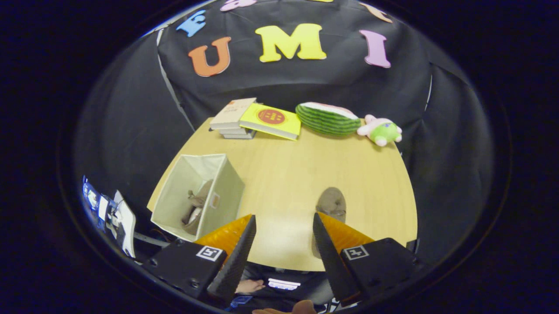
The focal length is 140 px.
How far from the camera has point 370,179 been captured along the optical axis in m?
0.438

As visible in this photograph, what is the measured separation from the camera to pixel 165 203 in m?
0.309

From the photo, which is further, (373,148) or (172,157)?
(172,157)

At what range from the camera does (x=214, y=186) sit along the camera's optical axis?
301mm

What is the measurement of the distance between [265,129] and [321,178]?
0.330 metres

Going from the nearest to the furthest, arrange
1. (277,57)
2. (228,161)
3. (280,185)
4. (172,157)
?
(228,161), (280,185), (277,57), (172,157)

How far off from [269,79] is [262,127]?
15.52 inches

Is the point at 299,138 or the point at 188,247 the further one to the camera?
the point at 299,138

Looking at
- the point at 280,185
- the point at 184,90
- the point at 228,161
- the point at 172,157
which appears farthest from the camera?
the point at 172,157

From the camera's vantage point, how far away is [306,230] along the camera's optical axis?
1.182ft

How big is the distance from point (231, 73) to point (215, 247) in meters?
0.949

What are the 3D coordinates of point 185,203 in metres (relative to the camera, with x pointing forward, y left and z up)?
(0.397, 0.347, -0.165)

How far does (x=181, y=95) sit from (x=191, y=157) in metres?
0.881

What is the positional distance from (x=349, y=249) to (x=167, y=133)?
1303 mm

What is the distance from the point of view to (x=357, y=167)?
1.583 ft

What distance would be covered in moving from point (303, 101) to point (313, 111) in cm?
29.8

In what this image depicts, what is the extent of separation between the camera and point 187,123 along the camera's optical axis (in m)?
0.986

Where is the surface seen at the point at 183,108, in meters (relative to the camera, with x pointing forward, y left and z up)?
(0.898, 0.847, 0.518)

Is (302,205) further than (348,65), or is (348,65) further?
(348,65)

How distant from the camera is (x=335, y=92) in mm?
705

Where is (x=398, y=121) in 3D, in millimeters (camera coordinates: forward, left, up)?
(744, -819, 340)

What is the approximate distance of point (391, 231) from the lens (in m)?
0.298

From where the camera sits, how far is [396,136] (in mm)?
460
